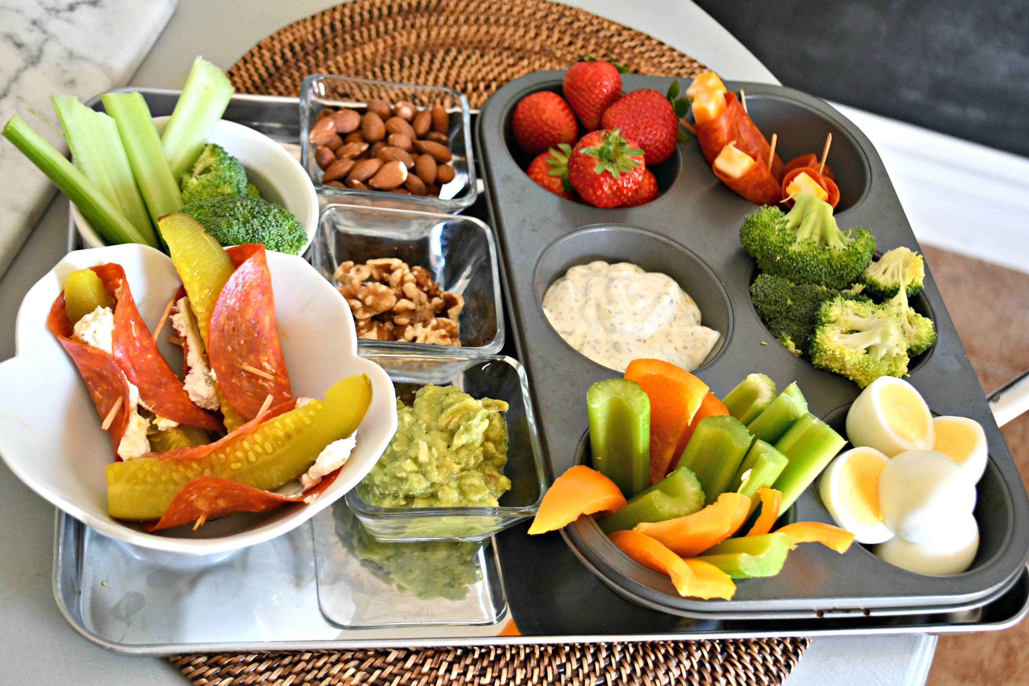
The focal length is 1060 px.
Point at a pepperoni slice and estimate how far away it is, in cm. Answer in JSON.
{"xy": [225, 500], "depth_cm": 43.5}
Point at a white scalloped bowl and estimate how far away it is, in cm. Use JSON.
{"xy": [258, 170], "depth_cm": 59.9}
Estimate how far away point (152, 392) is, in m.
0.47
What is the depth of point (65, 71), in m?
0.67
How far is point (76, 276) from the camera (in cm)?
45.7
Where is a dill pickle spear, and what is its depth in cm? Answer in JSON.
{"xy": [244, 455], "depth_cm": 44.8}
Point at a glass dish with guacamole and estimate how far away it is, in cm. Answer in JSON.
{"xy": [454, 451], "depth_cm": 51.2}
